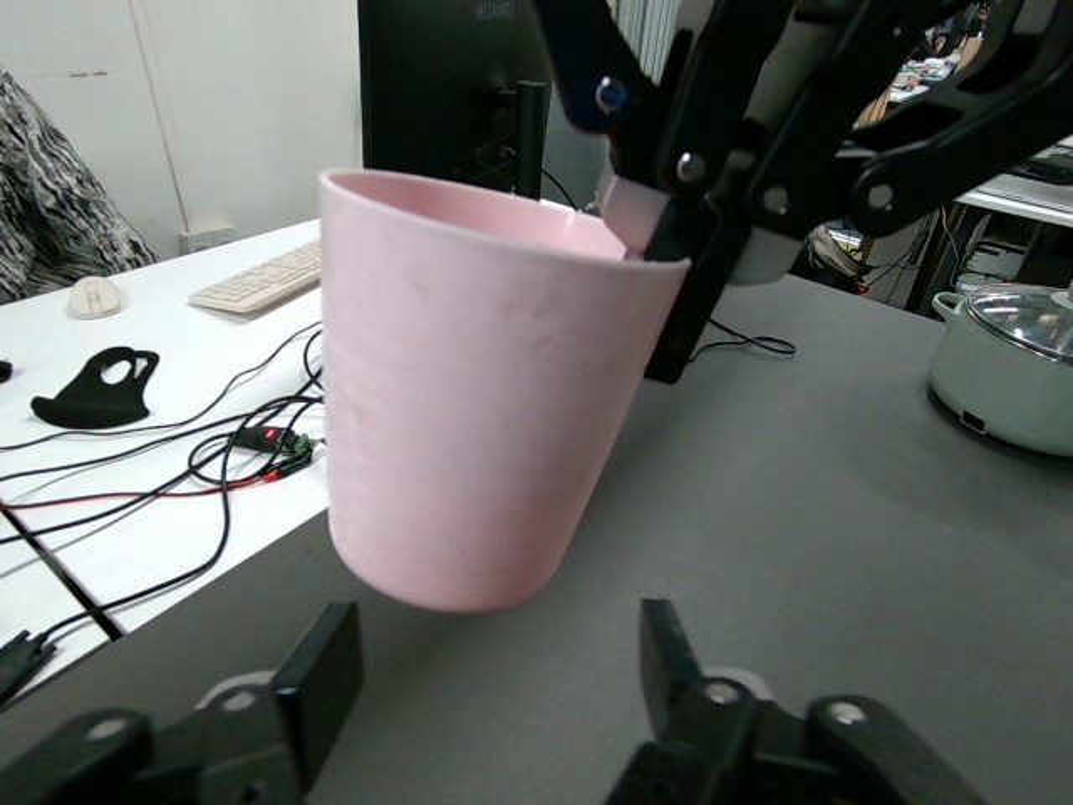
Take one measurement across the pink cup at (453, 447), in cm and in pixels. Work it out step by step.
Real size: about 11.6 cm
Edge pixels: (419, 603), (509, 197)
Size in pixels = sqrt((509 - 419)^2 + (603 - 197)^2) = 416 px
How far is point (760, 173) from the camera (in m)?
0.165
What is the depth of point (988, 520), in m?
0.707
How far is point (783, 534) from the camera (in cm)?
66.8
